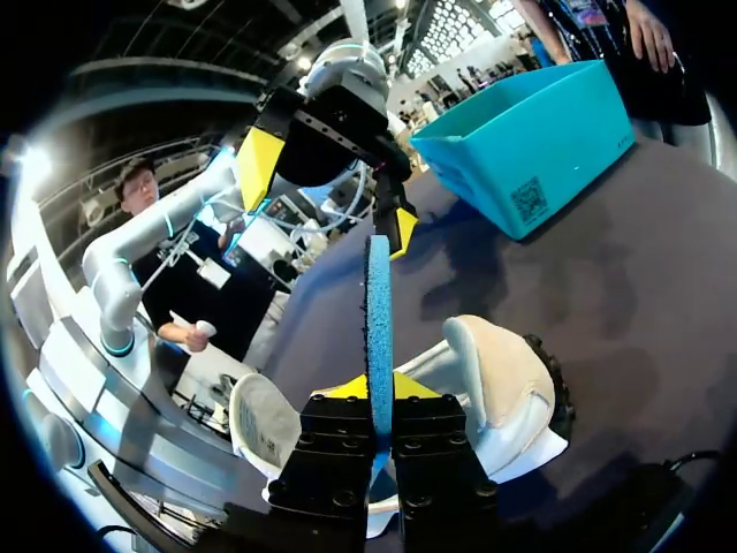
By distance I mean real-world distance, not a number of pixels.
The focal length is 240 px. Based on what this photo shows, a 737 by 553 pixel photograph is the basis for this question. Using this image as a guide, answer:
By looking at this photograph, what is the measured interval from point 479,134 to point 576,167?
144mm

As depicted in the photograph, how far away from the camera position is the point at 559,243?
21.3 centimetres

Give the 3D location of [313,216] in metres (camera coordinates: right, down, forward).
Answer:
(-1.473, -1.395, 4.759)

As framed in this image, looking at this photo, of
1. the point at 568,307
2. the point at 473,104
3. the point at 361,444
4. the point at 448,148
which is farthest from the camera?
the point at 473,104

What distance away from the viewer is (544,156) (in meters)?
0.20

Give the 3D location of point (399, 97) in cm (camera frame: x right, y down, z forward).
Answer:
(39.6, -517.0, 529.8)

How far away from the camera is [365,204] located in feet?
8.52

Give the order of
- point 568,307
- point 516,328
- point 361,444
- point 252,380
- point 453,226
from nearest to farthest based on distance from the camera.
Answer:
point 361,444
point 252,380
point 568,307
point 516,328
point 453,226

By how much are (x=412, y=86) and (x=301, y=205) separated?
457.8 centimetres

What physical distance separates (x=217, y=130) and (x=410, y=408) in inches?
284.36

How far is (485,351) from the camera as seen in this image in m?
0.09

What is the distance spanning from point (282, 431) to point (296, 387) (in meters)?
0.31

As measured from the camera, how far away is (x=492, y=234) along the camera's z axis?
12.08 inches

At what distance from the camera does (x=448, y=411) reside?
0.07m

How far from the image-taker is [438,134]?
1.601ft

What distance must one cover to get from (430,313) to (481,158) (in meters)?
0.19

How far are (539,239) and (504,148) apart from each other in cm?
11.2

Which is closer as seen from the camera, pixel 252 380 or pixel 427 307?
pixel 252 380

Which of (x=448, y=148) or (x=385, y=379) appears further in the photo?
(x=448, y=148)

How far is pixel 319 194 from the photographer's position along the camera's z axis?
2831 millimetres

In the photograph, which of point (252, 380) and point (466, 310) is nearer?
point (252, 380)

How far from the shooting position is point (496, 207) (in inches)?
10.06

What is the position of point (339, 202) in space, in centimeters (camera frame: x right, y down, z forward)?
(-50.9, -90.3, 257.0)
